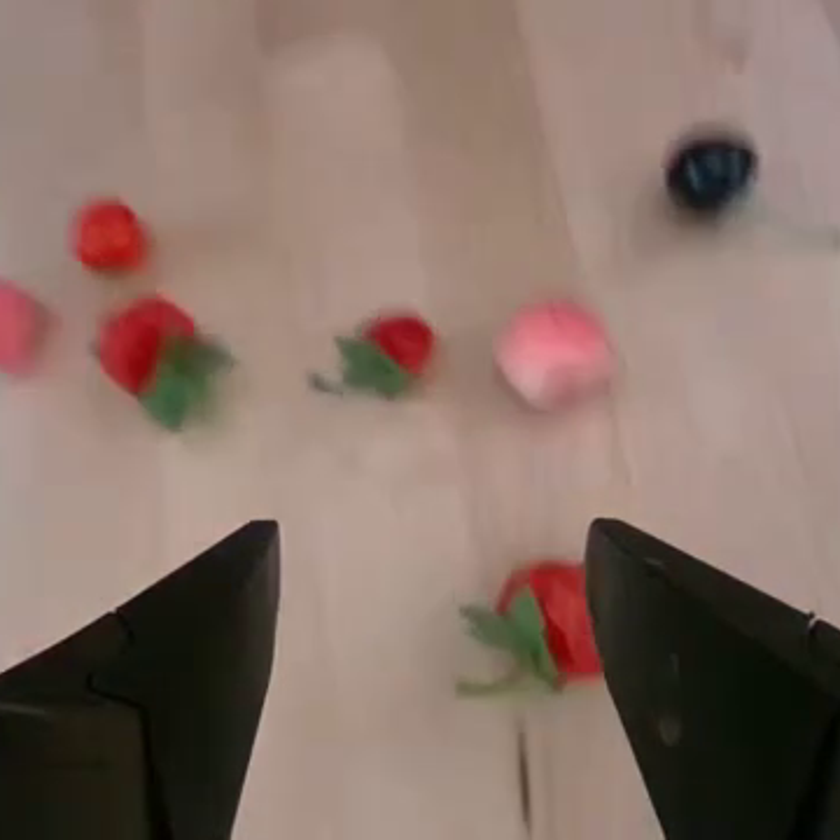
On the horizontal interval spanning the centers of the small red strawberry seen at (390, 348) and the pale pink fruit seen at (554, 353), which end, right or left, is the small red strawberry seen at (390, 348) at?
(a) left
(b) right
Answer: (a)
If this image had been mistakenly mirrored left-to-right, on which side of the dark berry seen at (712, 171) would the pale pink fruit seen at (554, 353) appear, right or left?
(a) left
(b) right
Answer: (b)
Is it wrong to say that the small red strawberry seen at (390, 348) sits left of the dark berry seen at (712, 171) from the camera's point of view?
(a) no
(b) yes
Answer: (a)
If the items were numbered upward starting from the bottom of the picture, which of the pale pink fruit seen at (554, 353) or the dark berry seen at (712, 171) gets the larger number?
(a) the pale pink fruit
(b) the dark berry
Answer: (b)
